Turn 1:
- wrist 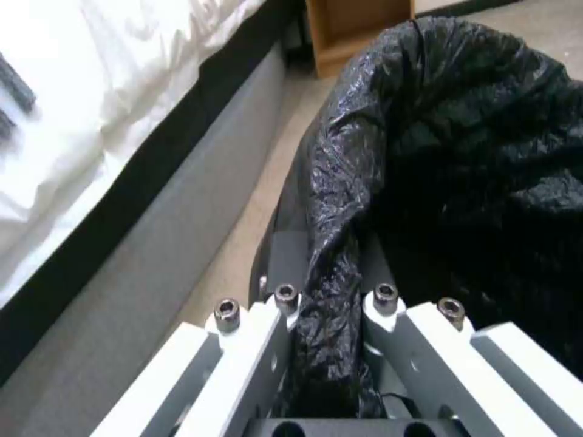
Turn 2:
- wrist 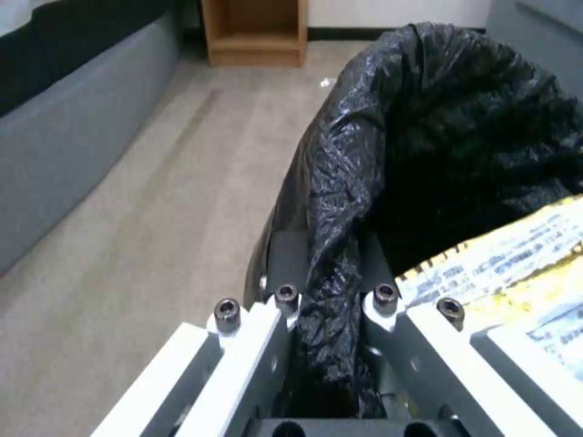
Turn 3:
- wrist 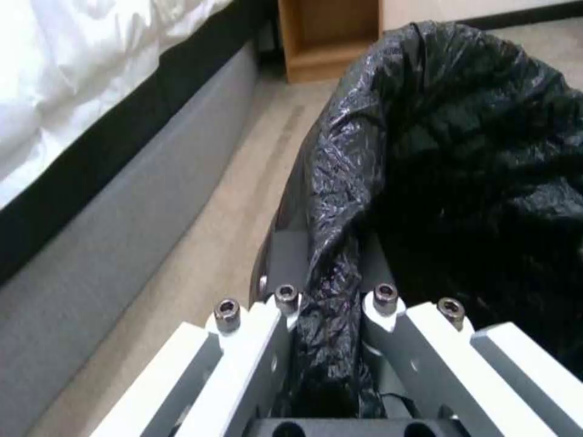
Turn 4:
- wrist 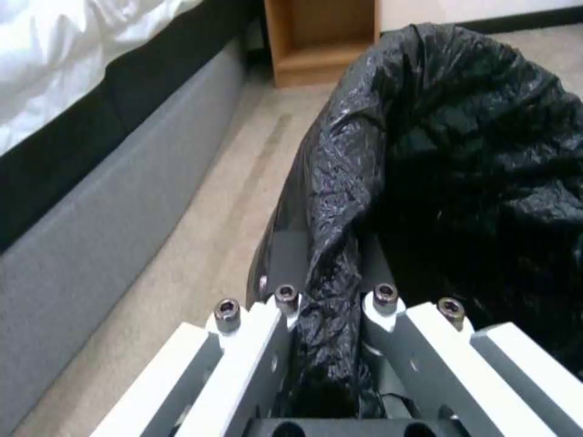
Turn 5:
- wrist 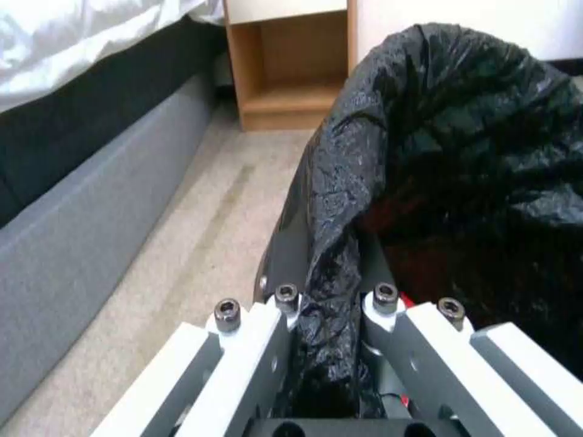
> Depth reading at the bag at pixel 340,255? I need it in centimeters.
10.5 cm.
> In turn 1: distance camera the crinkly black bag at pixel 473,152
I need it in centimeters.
17.1 cm.
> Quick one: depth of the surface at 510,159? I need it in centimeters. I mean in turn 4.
17.7 cm.
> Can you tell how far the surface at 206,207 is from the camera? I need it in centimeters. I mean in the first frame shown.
68.2 cm.
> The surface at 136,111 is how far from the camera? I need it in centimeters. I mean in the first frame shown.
47.2 cm.
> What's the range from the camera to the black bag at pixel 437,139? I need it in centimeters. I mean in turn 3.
16.7 cm.
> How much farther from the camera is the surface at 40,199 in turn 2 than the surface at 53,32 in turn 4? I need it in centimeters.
19.3 cm.
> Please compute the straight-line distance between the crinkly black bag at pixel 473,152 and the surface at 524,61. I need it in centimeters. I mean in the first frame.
4.0 cm.
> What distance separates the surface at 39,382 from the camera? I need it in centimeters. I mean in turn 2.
42.8 cm.
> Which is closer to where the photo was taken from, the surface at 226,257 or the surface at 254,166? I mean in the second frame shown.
The surface at 226,257.
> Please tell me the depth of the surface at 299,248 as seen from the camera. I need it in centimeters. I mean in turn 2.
11.2 cm.
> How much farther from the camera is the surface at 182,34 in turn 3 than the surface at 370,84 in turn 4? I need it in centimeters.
54.8 cm.
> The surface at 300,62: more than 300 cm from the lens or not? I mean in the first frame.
No.
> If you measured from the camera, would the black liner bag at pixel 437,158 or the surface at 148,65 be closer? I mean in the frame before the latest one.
The black liner bag at pixel 437,158.
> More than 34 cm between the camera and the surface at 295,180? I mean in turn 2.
No.
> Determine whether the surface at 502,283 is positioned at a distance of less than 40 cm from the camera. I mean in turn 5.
Yes.
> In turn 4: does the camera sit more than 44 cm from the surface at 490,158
No.
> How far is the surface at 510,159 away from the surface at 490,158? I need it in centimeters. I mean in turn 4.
1.2 cm.
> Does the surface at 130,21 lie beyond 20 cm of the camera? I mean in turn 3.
Yes.
